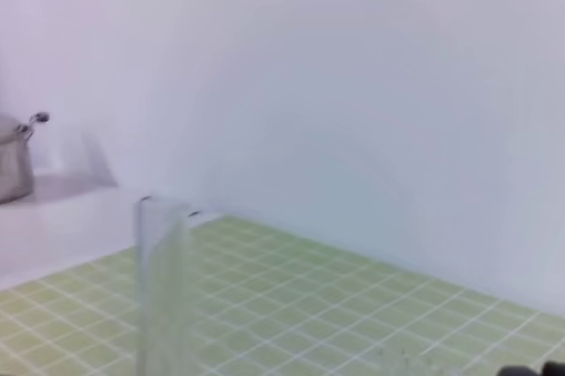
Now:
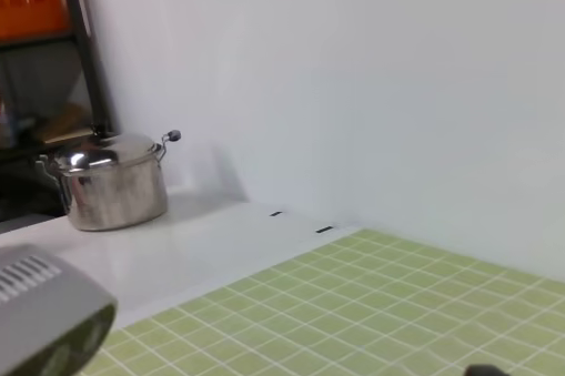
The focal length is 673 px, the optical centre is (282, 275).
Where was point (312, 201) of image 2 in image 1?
[178, 187]
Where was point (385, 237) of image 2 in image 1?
[244, 223]
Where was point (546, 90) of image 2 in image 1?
[377, 96]
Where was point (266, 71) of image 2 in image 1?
[136, 60]
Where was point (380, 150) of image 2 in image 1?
[239, 142]
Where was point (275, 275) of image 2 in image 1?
[137, 254]
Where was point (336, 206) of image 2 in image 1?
[200, 193]
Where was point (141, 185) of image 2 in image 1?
[6, 164]
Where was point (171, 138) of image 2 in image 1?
[39, 119]
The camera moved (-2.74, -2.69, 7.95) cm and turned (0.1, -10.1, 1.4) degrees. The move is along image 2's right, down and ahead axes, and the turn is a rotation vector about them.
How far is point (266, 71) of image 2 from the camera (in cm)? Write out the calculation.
In image 1: (136, 60)
Lens distortion: small
Without the rotation = (136, 60) rotated by (-0.1, 10.1, -1.4) degrees = (252, 68)
Shift in x = 252 - 266 = -14 px
Pixels from centre = 252 - 282 = -30 px
Depth = (focal length · move right - pixels from centre · move ahead) / shift = (673 · (-2.74) - (-30) · 7.95) / (-14) = (-1844.02 - (-238.5)) / (-14) = -1605.52 / (-14) = 114.7 cm
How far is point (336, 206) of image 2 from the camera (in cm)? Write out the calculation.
In image 1: (200, 193)
Lens distortion: small
Without the rotation = (200, 193) rotated by (-0.1, 10.1, -1.4) degrees = (317, 195)
Shift in x = 317 - 336 = -19 px
Pixels from centre = 317 - 282 = 35 px
Depth = (focal length · move right - pixels from centre · move ahead) / shift = (673 · (-2.74) - 35 · 7.95) / (-19) = (-1844.02 - 278.25) / (-19) = -2122.27 / (-19) = 111.7 cm
